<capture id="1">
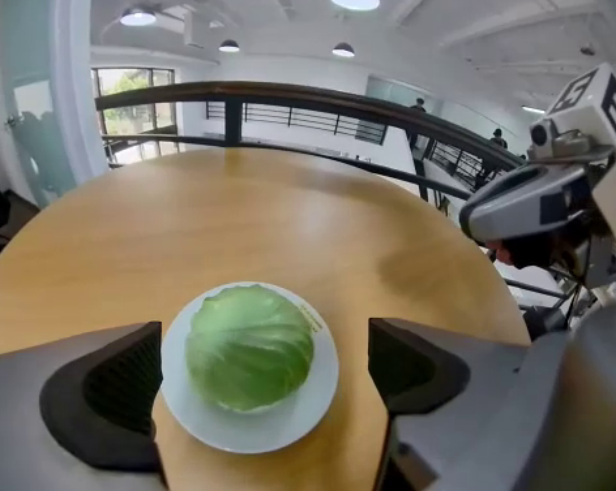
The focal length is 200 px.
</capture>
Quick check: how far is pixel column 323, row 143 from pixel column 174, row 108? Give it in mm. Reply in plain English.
Just about 4784 mm.
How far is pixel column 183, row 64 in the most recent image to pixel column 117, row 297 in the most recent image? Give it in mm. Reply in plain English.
Roughly 6852 mm in a straight line.
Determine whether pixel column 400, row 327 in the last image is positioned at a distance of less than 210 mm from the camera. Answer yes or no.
Yes.
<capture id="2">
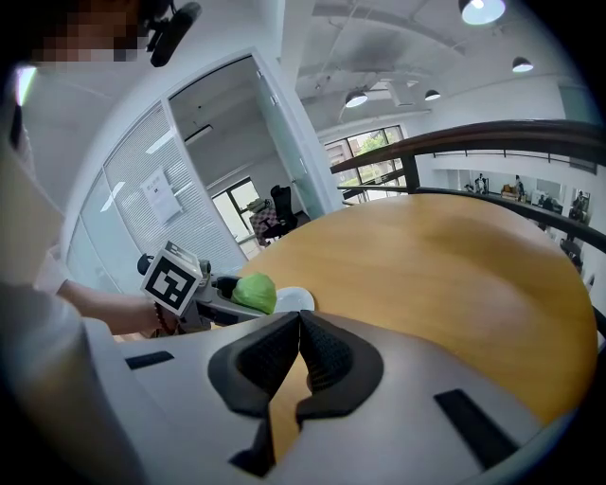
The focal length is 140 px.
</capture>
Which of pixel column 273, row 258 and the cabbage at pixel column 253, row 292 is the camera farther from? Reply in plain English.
Pixel column 273, row 258 sits farther back.
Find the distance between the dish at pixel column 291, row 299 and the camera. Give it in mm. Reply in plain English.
The dish at pixel column 291, row 299 sits about 302 mm away.
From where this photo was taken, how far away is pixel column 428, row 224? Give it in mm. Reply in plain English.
314 mm.
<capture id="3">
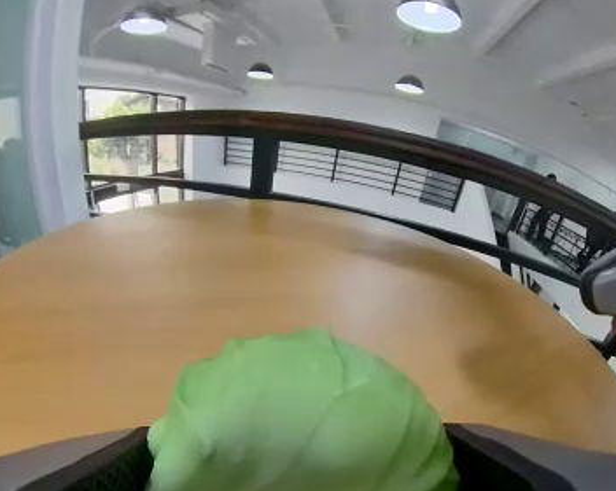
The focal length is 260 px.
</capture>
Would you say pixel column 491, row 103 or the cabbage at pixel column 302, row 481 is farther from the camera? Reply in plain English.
Pixel column 491, row 103.
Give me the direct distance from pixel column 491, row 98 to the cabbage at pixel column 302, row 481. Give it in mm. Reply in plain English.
They're about 7186 mm apart.
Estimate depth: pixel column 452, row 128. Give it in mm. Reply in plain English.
Maybe 5681 mm.
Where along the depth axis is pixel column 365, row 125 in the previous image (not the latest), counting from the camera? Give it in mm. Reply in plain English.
Roughly 3651 mm from the viewpoint.
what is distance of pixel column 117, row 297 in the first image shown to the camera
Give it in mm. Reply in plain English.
It's 152 mm away.
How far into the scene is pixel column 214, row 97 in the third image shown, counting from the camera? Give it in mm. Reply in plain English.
Close to 5924 mm.
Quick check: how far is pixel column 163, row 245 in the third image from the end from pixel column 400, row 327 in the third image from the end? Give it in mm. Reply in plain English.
278 mm or so.
